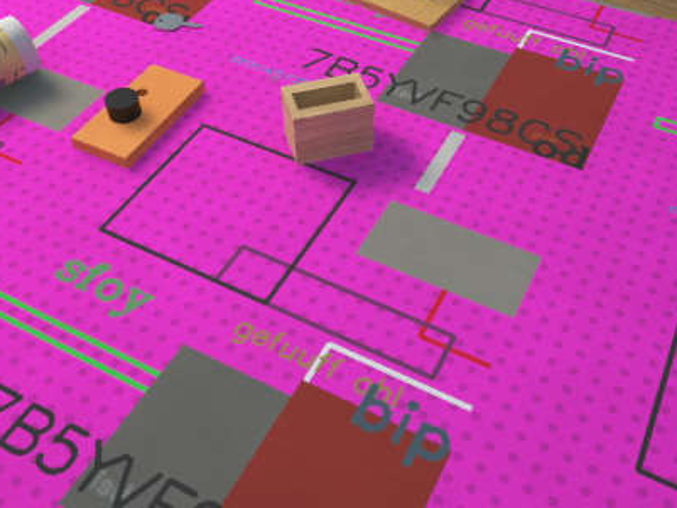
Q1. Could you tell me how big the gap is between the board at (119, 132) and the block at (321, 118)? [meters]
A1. Approx. 0.089 m

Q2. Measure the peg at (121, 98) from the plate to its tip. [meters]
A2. Approx. 0.016 m

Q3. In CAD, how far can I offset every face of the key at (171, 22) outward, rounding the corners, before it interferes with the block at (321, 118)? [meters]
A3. Approx. 0.171 m

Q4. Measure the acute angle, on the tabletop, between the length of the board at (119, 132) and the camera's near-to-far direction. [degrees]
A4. Approx. 28°

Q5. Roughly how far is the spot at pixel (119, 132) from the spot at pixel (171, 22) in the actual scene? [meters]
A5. Approx. 0.167 m

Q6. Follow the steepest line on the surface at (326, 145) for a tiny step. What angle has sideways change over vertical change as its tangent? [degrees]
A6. Approx. 0°

